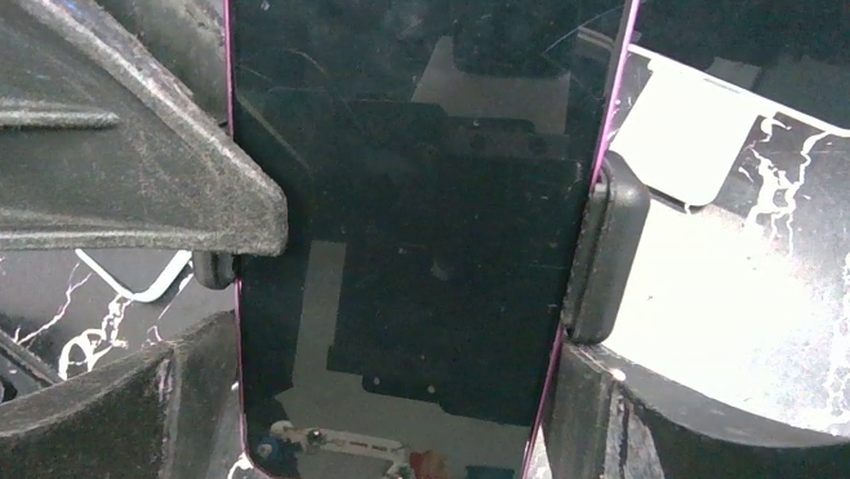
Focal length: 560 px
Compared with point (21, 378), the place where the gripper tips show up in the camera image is higher.
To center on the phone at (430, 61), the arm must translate right.
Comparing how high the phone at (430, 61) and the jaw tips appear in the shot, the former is higher.
